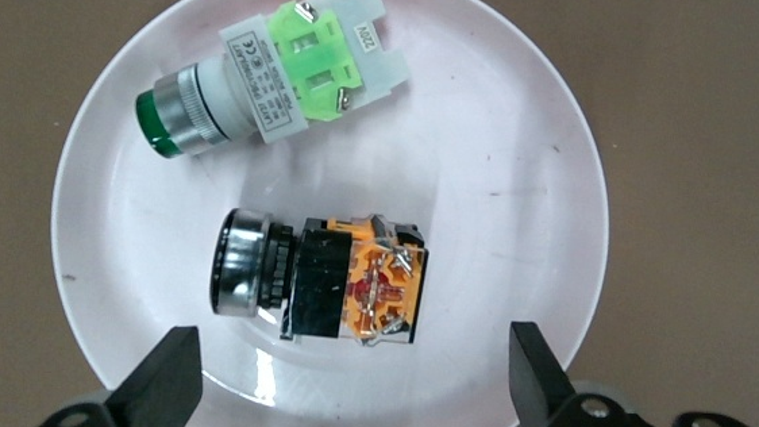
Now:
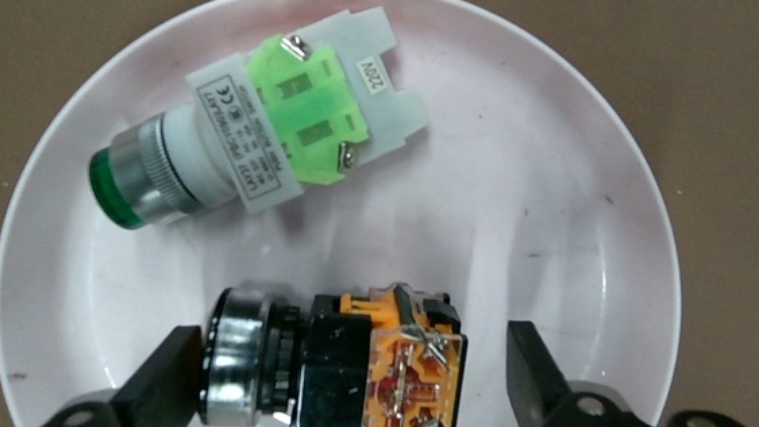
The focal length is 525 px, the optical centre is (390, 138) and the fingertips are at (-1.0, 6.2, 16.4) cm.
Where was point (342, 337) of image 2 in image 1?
[328, 246]
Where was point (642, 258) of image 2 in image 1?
[580, 199]
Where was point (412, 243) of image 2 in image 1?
[390, 180]
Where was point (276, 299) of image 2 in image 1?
[274, 219]
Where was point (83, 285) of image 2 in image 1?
[120, 210]
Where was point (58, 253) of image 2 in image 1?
[102, 181]
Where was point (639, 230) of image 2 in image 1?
[579, 175]
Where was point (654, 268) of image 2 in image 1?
[589, 207]
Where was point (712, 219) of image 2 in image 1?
[639, 170]
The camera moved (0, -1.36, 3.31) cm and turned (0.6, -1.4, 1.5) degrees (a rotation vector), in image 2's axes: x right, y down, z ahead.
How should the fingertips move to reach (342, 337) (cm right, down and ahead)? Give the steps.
In image 1: (328, 246)
Lens distortion: small
Corrected for the turn = (328, 246) rotated by (-0.6, 1.4, -1.5) degrees = (344, 253)
Shift in y = 253 - 337 = -84 px
Pixels from centre = 253 - 138 = 115 px
Depth = (focal length · move down - pixels from centre · move ahead) / shift = (525 · (-1.36) - 115 · 3.31) / (-84) = (-714 - 380.65) / (-84) = -1094.65 / (-84) = 13.0 cm
Right of the camera = (x - centre x) · depth / focal length = (342 - 390) · 13.0 / 525 = -1.2 cm
Down from the camera = (y - centre y) · depth / focal length = (337 - 138) · 13.0 / 525 = 4.9 cm
Offset = (right, down, depth) - fingertips = (-1.2, 4.9, 13.0) - (-1.0, 6.2, 16.4) = (-0.2, -1.3, -3.4) cm
Would the fingertips close on that exact spot? maybe
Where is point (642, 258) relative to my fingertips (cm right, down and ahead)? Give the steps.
In image 1: (580, 199)
Lens distortion: small
Corrected for the turn = (580, 199) rotated by (-0.6, 1.4, -1.5) degrees = (597, 200)
Shift in y = 200 - 258 = -58 px
Pixels from centre = 200 - 138 = 62 px
Depth = (focal length · move down - pixels from centre · move ahead) / shift = (525 · (-1.36) - 62 · 3.31) / (-58) = (-714 - 205.22) / (-58) = -919.22 / (-58) = 15.8 cm
Right of the camera = (x - centre x) · depth / focal length = (642 - 390) · 15.8 / 525 = 7.6 cm
Down from the camera = (y - centre y) · depth / focal length = (258 - 138) · 15.8 / 525 = 3.6 cm
Offset = (right, down, depth) - fingertips = (7.6, 3.6, 15.8) - (-1.0, 6.2, 16.4) = (8.6, -2.6, -0.6) cm
Would the fingertips close on that exact spot? no
